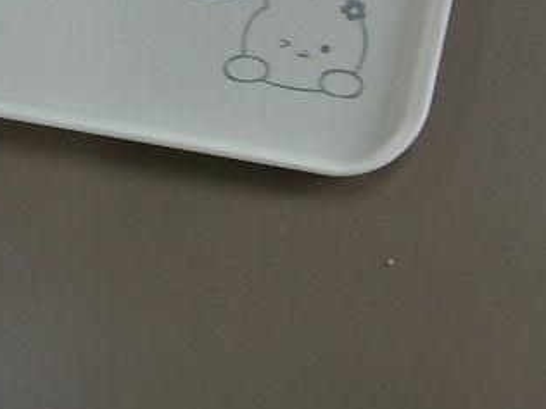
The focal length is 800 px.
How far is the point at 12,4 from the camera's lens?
35.9 cm

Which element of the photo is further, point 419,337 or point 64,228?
point 64,228

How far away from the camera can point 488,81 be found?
1.002ft

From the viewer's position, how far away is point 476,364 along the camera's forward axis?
28.1 centimetres

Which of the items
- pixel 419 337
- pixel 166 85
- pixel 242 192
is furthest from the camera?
pixel 166 85

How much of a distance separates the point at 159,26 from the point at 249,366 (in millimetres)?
147

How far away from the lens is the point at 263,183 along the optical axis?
312 millimetres

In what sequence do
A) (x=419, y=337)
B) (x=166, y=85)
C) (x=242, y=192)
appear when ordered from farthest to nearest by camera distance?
(x=166, y=85), (x=242, y=192), (x=419, y=337)

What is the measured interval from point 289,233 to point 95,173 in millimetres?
83

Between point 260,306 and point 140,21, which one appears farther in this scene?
point 140,21

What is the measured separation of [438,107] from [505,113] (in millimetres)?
26

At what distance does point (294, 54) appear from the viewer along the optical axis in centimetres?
32.6

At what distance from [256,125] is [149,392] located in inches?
4.35

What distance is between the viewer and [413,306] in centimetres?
28.9

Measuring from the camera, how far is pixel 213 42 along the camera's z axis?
1.096 ft

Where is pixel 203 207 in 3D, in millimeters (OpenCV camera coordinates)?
(-27, 1, 313)

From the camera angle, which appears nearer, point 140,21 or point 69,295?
point 69,295

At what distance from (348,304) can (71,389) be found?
0.11 meters

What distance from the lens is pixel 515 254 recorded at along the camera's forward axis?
0.29 m

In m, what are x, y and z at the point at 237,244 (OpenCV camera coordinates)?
(-0.013, 0.015, 0.307)

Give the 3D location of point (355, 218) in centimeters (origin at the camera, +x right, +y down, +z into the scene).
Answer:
(3.1, 0.5, 30.1)

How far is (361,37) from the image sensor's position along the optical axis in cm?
32.2

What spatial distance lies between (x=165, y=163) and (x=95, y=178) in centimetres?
2.8
